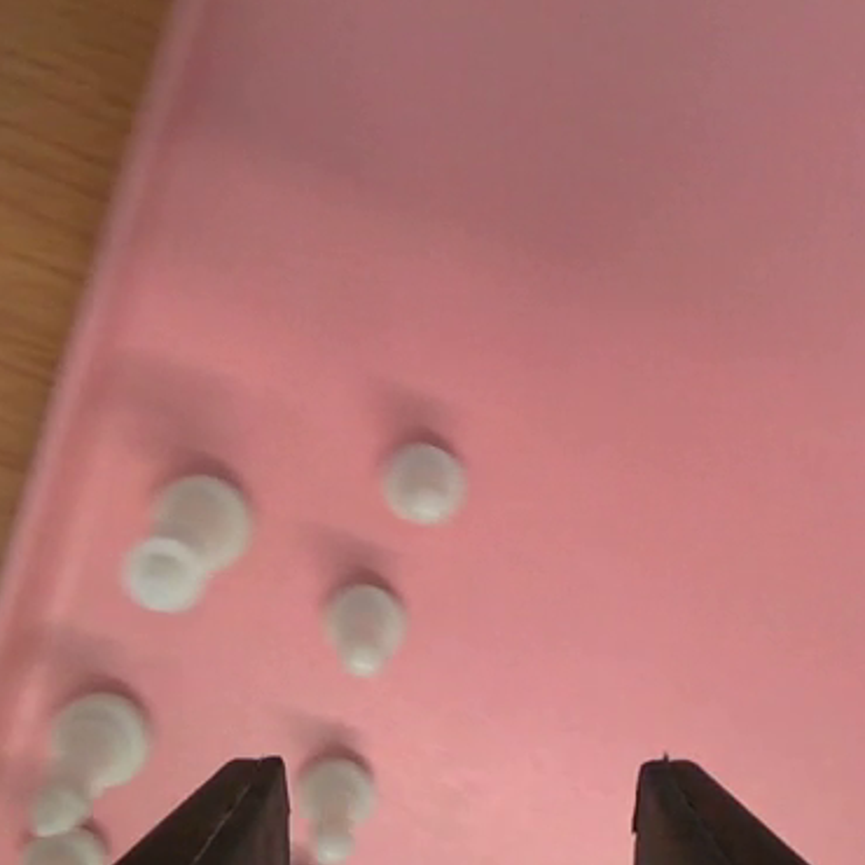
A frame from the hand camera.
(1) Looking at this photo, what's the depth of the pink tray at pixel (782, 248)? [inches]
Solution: 7.2 in
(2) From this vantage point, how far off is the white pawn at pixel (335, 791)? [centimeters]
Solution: 19.5 cm
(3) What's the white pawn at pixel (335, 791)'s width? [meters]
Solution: 0.015 m
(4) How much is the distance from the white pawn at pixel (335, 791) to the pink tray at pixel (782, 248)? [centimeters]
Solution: 14.6 cm
